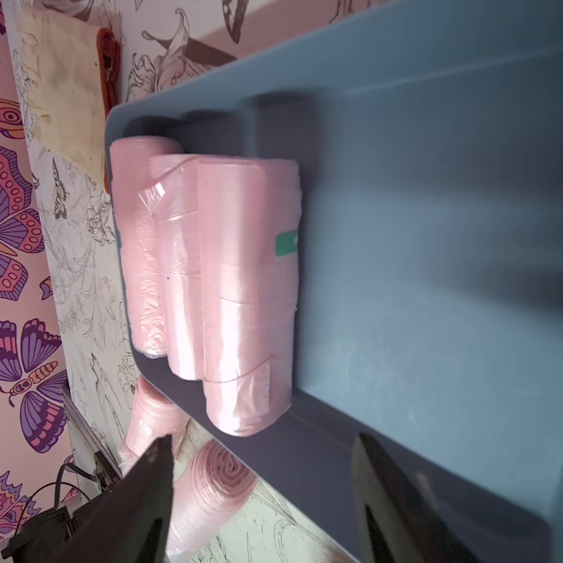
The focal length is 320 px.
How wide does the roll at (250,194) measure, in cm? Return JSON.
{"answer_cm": 4.7}
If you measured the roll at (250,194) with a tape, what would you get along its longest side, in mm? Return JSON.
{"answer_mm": 126}
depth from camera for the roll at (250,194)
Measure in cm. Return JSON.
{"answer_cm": 13.5}
